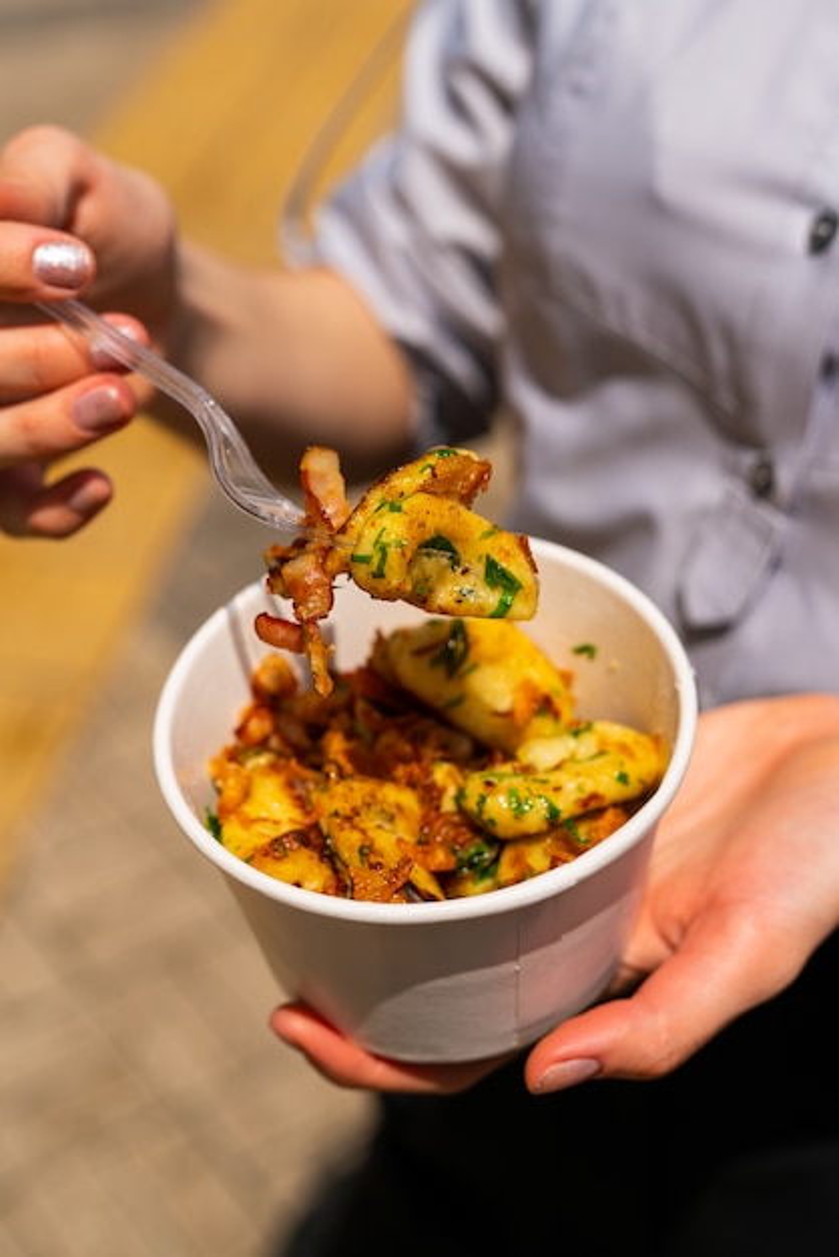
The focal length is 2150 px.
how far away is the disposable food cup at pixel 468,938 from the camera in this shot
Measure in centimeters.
43.8 cm
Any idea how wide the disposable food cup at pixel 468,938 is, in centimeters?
11.5 cm
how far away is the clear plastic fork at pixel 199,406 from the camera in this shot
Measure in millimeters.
486 mm
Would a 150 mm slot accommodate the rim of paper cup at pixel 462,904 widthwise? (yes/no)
yes
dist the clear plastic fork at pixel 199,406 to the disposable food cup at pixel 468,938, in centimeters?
13.6 cm
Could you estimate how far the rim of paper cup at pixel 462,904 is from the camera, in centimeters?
42.5 cm
